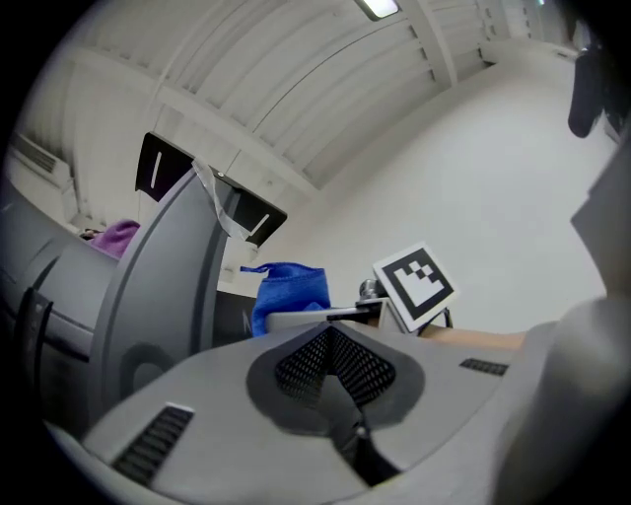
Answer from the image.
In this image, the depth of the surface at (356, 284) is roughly 30.4 inches.
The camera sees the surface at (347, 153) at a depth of 46.0 inches.
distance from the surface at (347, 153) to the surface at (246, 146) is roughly 32.6 inches
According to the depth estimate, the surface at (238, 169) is 42.9 inches from the camera.
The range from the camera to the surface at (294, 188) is 55.3 inches.
